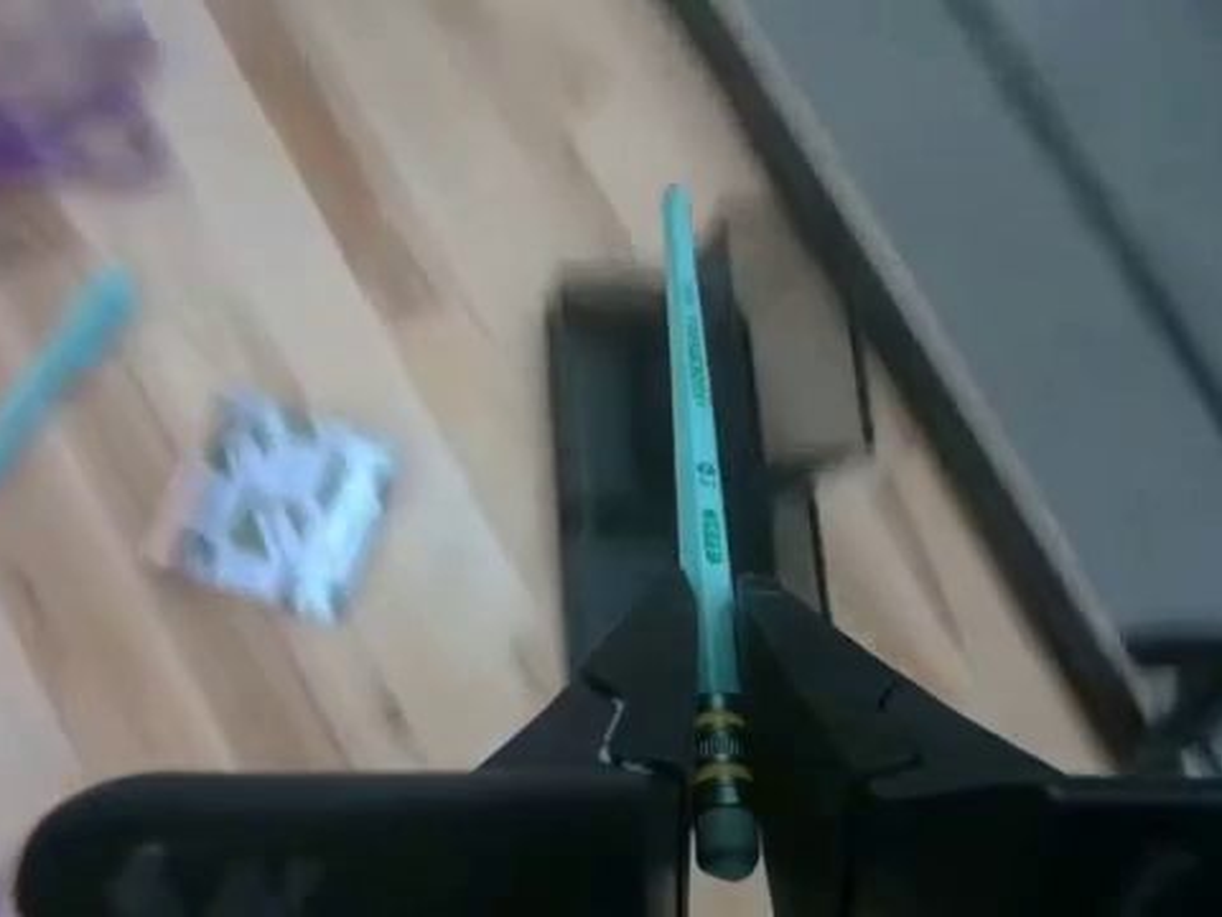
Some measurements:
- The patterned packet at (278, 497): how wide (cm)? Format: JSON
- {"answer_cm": 7.9}
